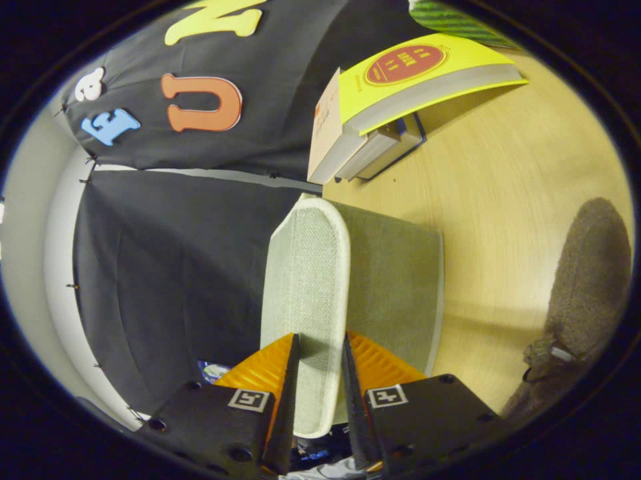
**Question:** Compute the depth of the black cloth wall located at (x=169, y=267) in camera coordinates. (Unit: cm) No need to be exact.
**Answer:** Close to 81 cm.

**Question:** How far away from the viewer does pixel (x=435, y=173) sit, in cm? No need to be exact.
**Answer:** Depth: 25 cm.

**Question:** What distance separates pixel (x=227, y=167) from the camera, in cm? No need to be exact.
**Answer:** Around 92 cm.

